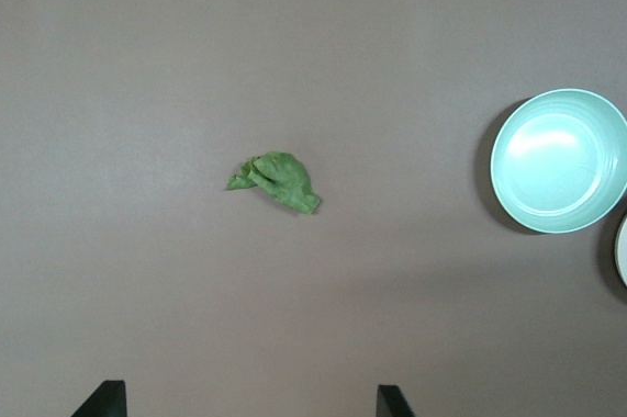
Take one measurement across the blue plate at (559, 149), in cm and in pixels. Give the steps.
Physical span: about 19.8 cm
Edge pixels: (558, 90), (558, 233)
Apparent span = 233 - 90 = 143 px
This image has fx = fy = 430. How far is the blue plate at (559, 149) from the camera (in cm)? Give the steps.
Distance = focal length * physical span / apparent span = 430 * 19.8 / 143 = 59.5 cm
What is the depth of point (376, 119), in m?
0.61
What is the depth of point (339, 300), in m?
0.65
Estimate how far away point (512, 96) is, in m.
0.60
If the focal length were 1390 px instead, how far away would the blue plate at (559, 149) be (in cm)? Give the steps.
Distance = focal length * physical span / apparent span = 1390 * 19.8 / 143 = 192.5 cm
